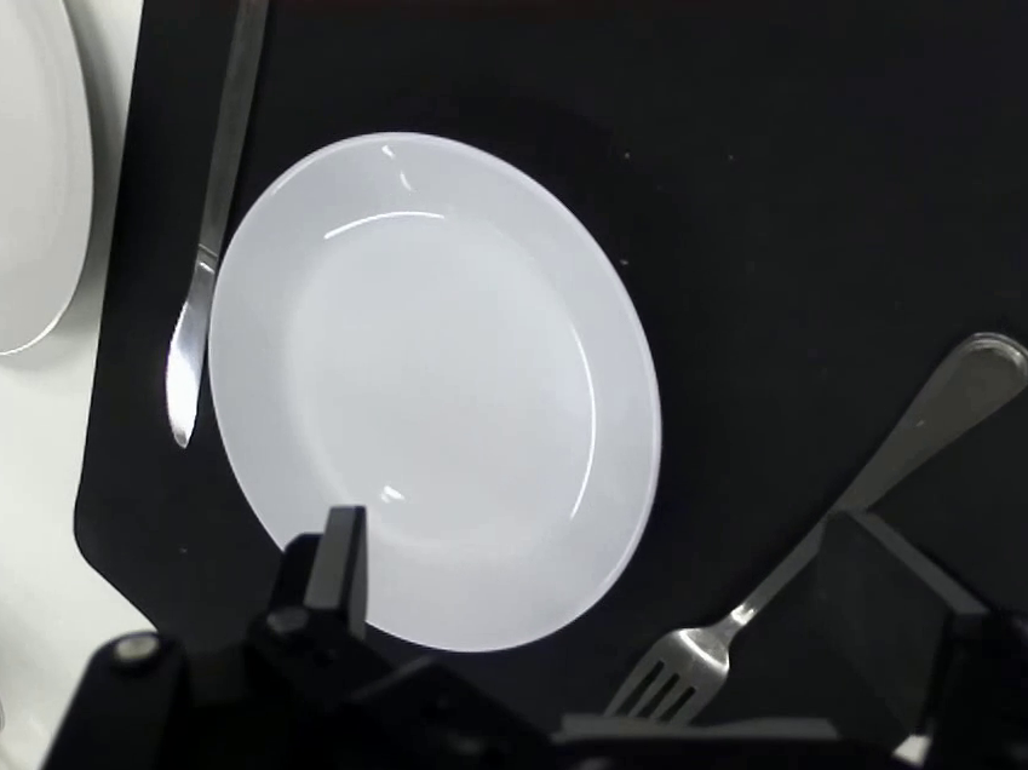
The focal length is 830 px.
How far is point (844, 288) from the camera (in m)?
0.227
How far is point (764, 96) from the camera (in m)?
0.223
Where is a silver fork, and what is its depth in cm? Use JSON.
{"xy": [980, 377], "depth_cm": 21.5}
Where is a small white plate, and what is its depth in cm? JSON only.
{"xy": [431, 371], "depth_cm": 30.3}
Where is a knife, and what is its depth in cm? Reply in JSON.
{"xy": [189, 340], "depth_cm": 37.6}
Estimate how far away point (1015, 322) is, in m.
0.209
